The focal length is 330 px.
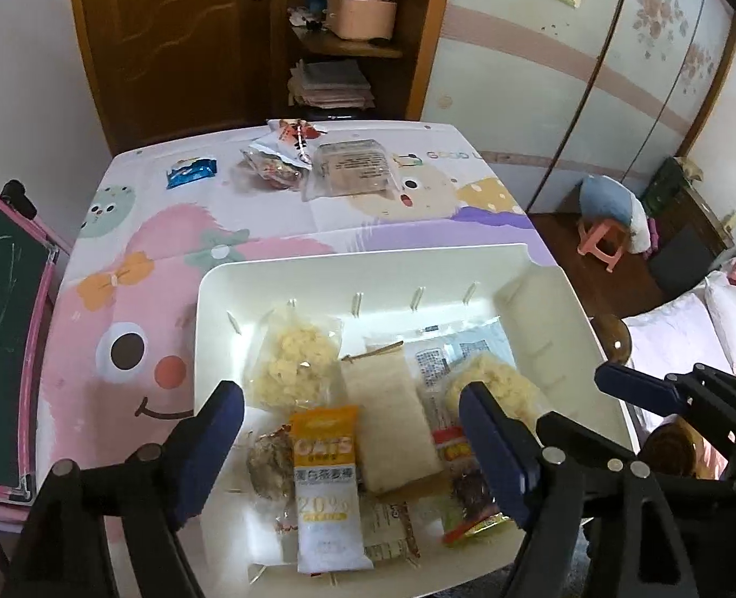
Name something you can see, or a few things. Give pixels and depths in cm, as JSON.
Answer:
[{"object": "white bin", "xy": [366, 265], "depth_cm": 27.1}, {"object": "oat bar", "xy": [327, 479], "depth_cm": 20.2}]

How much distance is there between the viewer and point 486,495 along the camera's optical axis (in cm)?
21.0

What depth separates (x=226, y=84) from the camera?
1172 millimetres

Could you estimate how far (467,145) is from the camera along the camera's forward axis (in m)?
0.556

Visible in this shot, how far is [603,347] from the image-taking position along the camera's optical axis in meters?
0.487

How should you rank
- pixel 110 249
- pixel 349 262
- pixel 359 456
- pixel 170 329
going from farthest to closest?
pixel 110 249 > pixel 170 329 > pixel 349 262 > pixel 359 456

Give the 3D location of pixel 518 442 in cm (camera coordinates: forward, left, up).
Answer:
(8.1, -4.3, -4.0)

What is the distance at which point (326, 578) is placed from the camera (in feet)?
0.590

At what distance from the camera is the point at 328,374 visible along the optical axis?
271 mm

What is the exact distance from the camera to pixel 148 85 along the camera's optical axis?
101.0cm

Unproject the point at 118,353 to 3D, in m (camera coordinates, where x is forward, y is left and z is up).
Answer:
(0.264, 0.250, -0.055)

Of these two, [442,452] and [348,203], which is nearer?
[442,452]

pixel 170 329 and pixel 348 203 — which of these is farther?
pixel 348 203

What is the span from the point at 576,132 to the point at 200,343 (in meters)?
1.594

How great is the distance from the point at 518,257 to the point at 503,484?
271 mm

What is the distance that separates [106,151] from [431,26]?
1514 mm

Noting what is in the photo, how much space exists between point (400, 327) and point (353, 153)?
0.238 m

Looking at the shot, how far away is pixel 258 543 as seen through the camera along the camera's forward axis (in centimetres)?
19.8
